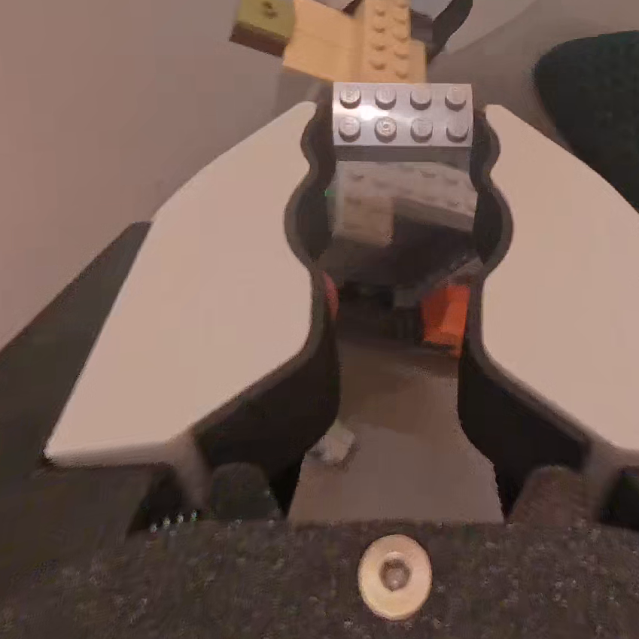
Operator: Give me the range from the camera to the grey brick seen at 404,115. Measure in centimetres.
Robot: 12.9 centimeters
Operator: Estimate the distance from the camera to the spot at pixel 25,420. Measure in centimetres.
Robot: 7.4 centimeters
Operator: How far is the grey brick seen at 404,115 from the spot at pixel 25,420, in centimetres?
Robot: 9.2 centimeters
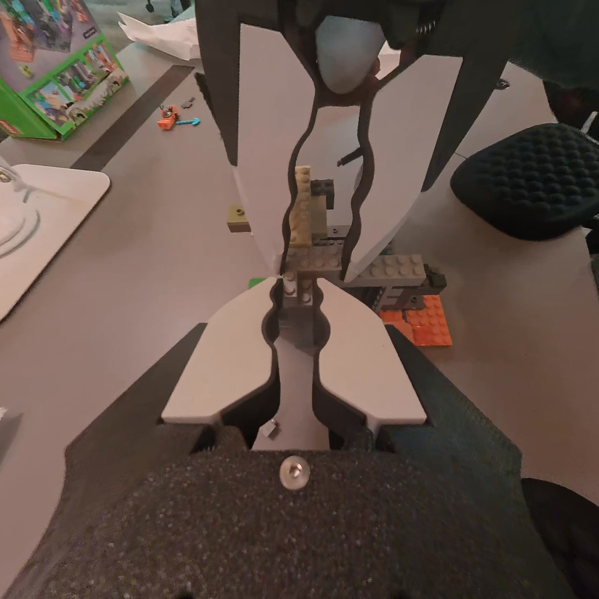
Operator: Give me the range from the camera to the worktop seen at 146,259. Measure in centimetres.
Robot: 26.2 centimeters
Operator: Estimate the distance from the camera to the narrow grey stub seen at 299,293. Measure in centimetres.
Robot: 14.0 centimeters
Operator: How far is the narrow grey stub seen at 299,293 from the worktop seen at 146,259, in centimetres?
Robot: 20.5 centimeters
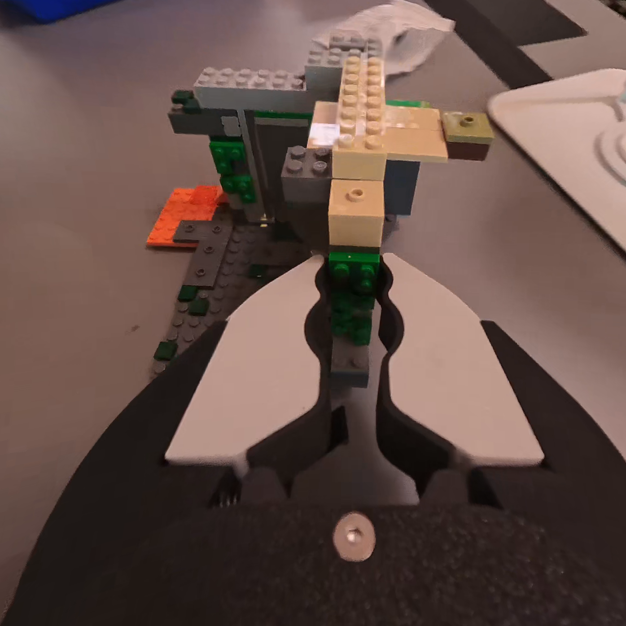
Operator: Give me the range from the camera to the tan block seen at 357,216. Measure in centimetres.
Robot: 10.3 centimeters
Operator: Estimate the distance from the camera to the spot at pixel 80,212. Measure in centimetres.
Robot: 24.2 centimeters
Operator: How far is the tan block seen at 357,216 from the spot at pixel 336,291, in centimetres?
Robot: 3.2 centimeters
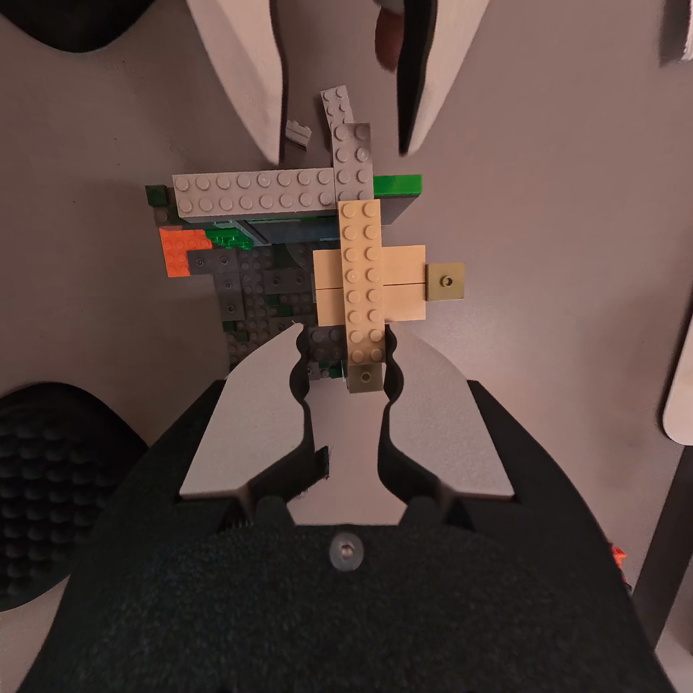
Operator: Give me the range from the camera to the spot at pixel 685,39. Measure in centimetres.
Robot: 19.3 centimeters
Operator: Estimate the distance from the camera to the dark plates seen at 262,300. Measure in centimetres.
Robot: 19.9 centimeters
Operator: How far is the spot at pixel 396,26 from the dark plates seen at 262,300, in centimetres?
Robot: 14.7 centimeters
